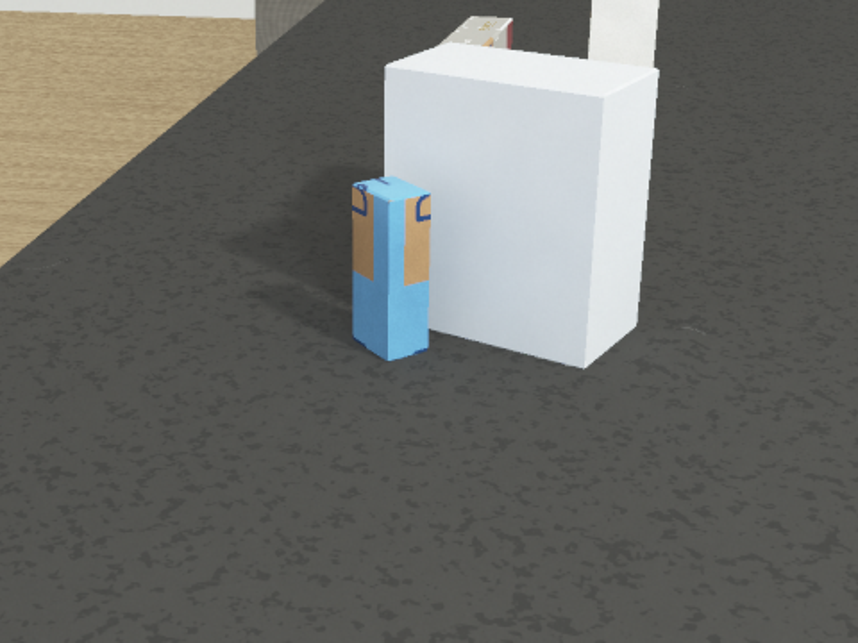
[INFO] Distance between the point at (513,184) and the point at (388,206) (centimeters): 4.4 cm
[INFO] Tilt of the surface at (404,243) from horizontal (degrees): 90 degrees
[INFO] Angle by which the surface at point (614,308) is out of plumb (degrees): 0 degrees
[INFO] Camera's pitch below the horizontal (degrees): 23 degrees
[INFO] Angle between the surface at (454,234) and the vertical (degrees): 0 degrees
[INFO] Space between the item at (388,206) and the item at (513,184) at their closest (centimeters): 0.8 cm
